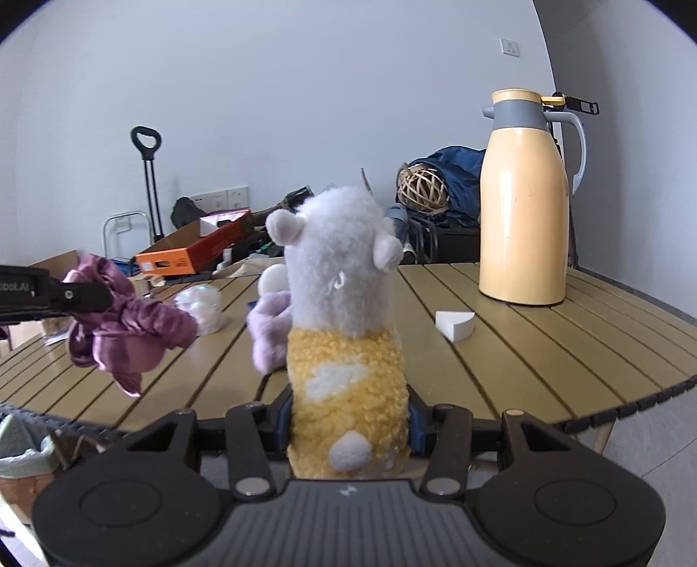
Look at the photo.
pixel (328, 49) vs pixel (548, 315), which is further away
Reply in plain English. Between pixel (328, 49) and pixel (548, 315), the more distant from the lens is pixel (328, 49).
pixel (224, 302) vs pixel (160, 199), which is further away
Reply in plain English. Between pixel (224, 302) and pixel (160, 199), the more distant from the lens is pixel (160, 199).
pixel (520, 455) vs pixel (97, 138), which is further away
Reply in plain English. Between pixel (520, 455) and pixel (97, 138), the more distant from the lens is pixel (97, 138).
